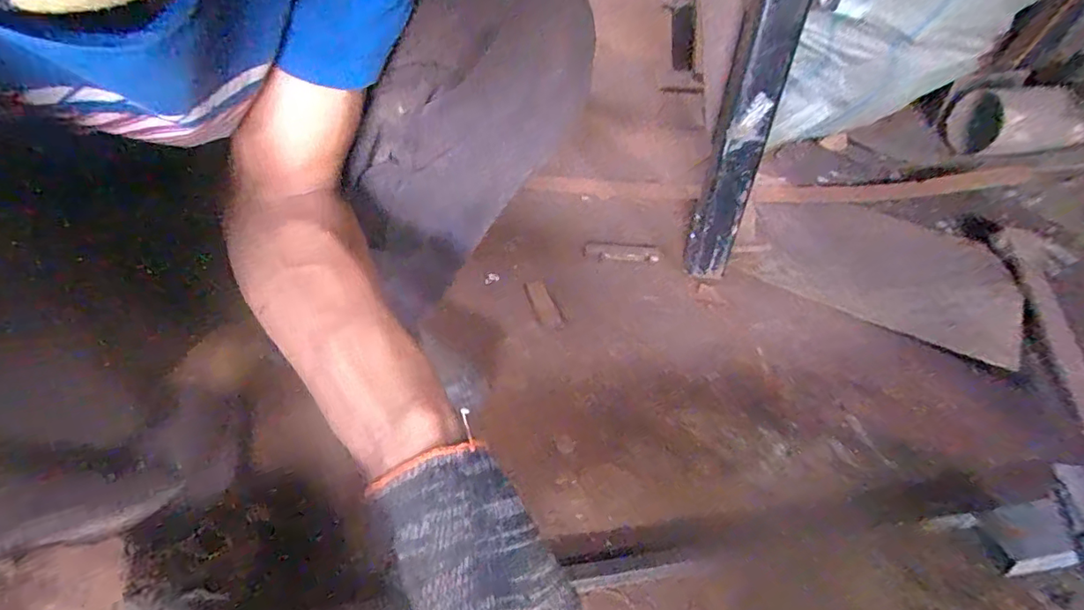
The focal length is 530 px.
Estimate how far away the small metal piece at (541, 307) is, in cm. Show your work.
Endpoints: (528, 282), (556, 328)
Actual size ≈ 7.0 cm
Apparent size = √((556 − 528)² + (328 − 282)²) = 54 px
Distance = focal length × actual size ÷ apparent size = 530 × 7.0 ÷ 54 = 68.7 cm
